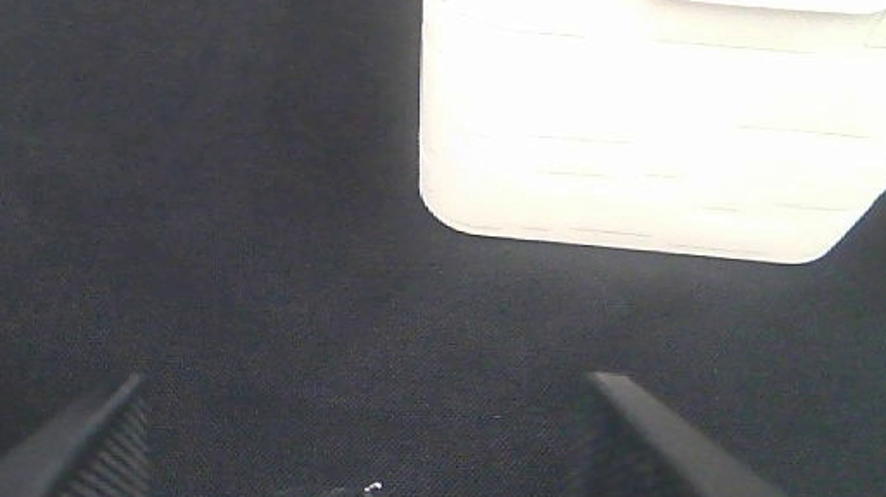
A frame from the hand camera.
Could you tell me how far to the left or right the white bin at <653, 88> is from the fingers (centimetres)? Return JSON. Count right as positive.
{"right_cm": 12.1}
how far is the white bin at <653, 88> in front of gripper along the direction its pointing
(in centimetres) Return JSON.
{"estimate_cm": 23.5}
